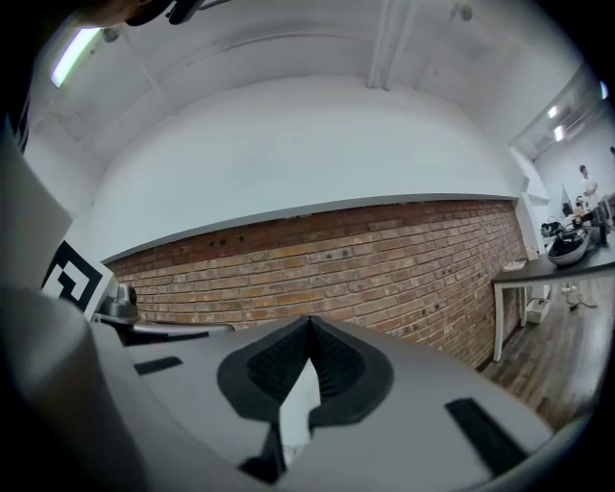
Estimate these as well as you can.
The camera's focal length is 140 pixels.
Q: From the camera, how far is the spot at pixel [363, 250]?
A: Around 0.749 m.
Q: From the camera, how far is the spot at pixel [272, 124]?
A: Around 0.825 m.
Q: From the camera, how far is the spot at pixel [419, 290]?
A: Around 0.690 m.
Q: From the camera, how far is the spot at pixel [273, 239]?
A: Around 0.769 m.
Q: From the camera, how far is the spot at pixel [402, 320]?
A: Around 0.655 m.
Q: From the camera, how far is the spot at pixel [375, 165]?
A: Around 0.722 m.
